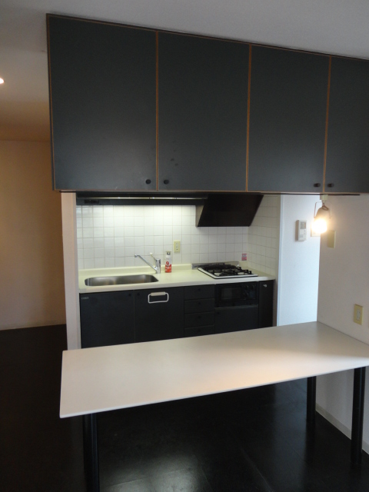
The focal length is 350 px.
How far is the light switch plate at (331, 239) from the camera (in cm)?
252.7
